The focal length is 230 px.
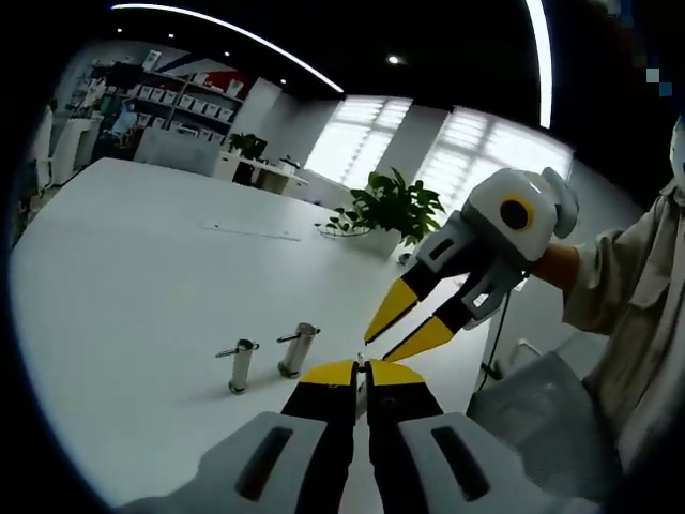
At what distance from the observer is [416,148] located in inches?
104.87

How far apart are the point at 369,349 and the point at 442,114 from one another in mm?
3200

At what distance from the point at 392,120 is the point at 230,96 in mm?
3505

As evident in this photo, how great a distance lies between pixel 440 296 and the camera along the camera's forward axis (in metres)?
0.814

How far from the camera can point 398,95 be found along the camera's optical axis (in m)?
2.886

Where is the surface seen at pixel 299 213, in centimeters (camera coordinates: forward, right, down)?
(96.4, -26.0, -21.0)

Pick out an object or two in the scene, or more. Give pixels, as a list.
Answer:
- cotter (227, 350)

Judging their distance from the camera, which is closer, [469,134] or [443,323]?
[443,323]

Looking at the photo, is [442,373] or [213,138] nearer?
[442,373]

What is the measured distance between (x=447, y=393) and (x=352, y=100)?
4.656 m

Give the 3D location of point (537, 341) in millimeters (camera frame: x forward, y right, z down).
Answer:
(1684, 1854, 825)

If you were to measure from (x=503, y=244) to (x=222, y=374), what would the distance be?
276 millimetres

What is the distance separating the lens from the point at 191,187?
1.914ft

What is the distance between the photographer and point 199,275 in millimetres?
276

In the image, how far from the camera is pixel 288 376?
0.695 feet

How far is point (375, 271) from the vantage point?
2.334ft

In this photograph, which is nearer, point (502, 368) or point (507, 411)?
point (507, 411)

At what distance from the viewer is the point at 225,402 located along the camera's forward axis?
0.478 feet
